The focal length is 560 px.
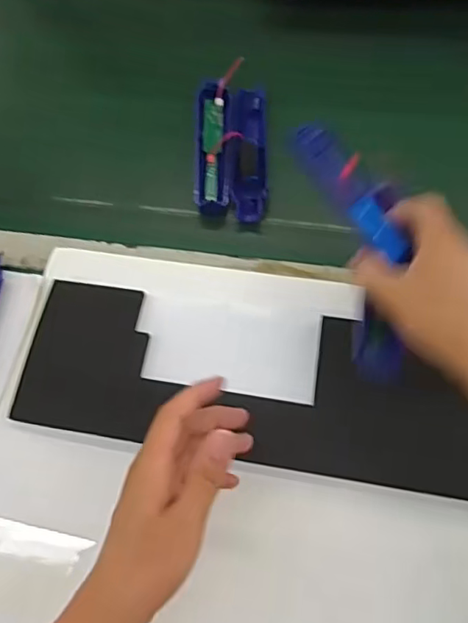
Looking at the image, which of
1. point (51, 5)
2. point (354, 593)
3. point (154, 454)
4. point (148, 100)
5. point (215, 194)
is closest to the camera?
point (154, 454)

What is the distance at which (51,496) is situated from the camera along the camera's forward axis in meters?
0.486

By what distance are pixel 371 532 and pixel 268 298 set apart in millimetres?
212

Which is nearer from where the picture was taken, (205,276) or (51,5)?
(205,276)

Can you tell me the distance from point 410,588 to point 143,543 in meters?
0.198

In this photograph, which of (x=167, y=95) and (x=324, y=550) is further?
(x=167, y=95)

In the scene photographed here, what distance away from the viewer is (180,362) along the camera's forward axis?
1.661ft

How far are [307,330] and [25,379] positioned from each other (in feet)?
0.833

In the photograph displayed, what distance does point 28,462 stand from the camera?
48.8cm

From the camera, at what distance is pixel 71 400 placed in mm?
504

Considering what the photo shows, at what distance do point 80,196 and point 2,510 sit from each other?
0.653 meters

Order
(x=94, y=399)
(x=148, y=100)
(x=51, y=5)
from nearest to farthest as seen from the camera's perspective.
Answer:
(x=94, y=399), (x=51, y=5), (x=148, y=100)

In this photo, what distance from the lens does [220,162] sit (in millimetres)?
584

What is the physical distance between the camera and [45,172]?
953 mm

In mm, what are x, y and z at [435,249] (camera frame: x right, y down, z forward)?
(134, -42, 378)

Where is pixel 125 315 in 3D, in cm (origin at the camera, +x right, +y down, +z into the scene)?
(-10.1, 0.3, 52.1)

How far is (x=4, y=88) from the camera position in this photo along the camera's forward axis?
0.856 meters

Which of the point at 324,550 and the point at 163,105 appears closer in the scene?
the point at 324,550

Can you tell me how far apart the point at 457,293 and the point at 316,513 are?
19.0cm

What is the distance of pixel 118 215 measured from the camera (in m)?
1.037

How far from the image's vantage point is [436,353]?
0.370 meters

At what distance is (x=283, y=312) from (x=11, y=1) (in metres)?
0.665

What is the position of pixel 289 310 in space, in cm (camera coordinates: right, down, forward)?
(5.1, -0.2, 52.5)
